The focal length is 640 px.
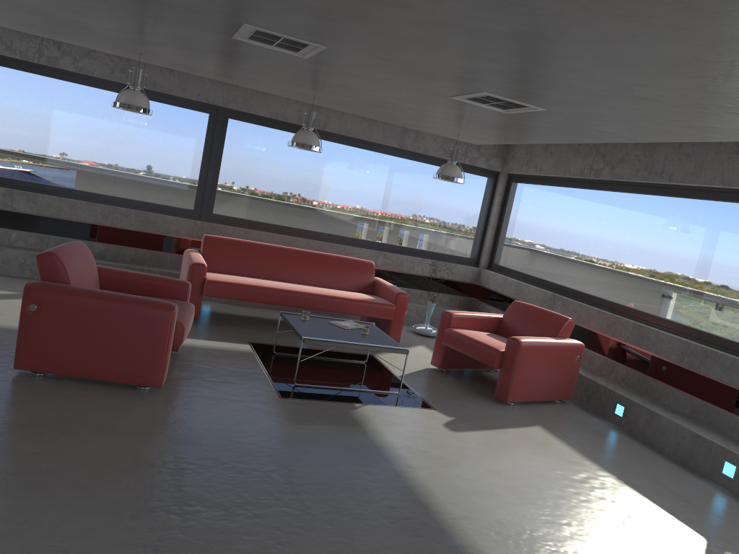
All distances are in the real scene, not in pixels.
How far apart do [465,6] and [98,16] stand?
3271mm

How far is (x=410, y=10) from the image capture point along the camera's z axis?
10.2ft

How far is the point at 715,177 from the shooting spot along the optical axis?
20.0ft

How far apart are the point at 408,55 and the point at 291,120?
463 cm

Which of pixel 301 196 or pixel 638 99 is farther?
pixel 301 196

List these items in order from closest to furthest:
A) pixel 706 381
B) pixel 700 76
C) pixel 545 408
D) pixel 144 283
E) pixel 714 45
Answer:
pixel 714 45 → pixel 700 76 → pixel 144 283 → pixel 706 381 → pixel 545 408

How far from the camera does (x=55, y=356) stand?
4535 millimetres

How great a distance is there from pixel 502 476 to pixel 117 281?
138 inches

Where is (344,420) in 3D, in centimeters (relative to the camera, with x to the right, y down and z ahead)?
(-19, 111, 494)

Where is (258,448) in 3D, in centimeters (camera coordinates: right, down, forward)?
(-71, 110, 412)

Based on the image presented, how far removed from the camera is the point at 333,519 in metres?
3.42

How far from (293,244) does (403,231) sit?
5.61 feet

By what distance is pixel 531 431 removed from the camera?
5.57 meters

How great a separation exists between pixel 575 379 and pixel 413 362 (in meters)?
1.74

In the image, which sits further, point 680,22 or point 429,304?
point 429,304

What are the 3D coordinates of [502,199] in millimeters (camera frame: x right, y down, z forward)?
(2031, -1183, 9760)

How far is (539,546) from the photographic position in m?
3.58

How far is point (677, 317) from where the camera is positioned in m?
6.53

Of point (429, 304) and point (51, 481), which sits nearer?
point (51, 481)

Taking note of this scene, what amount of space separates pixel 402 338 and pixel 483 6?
581 cm

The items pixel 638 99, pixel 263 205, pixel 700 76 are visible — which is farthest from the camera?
pixel 263 205

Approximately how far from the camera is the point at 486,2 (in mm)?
2774

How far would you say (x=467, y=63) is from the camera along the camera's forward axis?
395cm
